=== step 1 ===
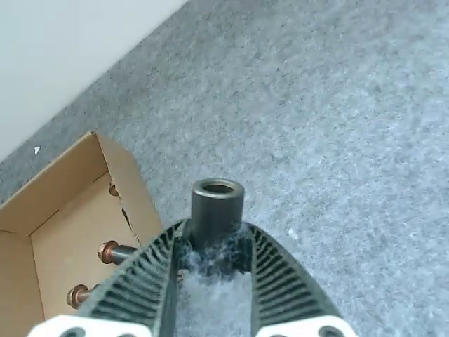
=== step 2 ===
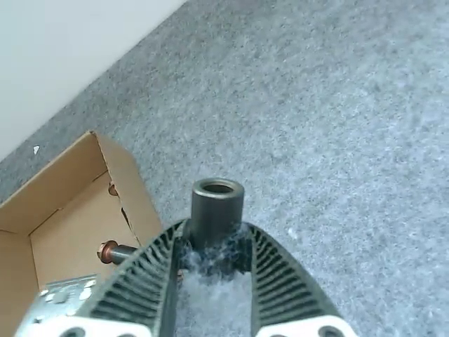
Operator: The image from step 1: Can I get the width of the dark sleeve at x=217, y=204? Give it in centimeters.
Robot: 1.8 centimetres.
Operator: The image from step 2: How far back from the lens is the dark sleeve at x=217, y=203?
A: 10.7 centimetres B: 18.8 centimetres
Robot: A
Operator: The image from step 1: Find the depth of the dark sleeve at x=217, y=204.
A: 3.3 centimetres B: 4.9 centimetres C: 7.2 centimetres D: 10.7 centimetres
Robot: D
